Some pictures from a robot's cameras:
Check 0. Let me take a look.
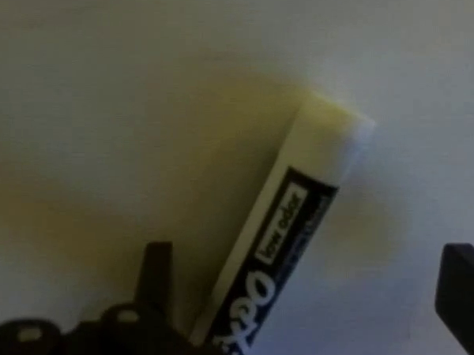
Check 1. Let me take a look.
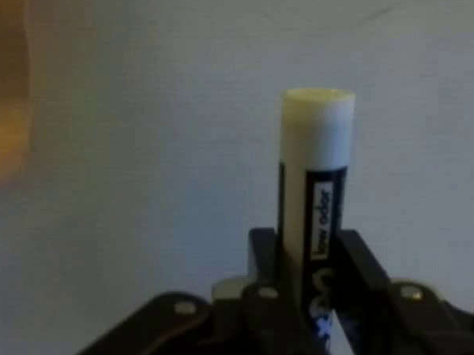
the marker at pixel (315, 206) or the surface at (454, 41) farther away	The surface at (454, 41)
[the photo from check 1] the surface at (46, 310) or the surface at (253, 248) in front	The surface at (253, 248)
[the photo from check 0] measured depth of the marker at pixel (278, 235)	6.0 inches
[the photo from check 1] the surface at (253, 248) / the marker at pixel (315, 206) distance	0.8 inches
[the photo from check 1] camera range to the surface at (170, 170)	7.9 inches
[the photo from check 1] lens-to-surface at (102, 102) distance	7.5 inches
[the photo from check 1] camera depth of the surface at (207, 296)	8.5 inches
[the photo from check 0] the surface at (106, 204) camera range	6.1 inches
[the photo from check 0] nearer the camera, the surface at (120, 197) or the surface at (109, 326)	The surface at (109, 326)
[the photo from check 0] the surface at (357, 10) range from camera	5.9 inches
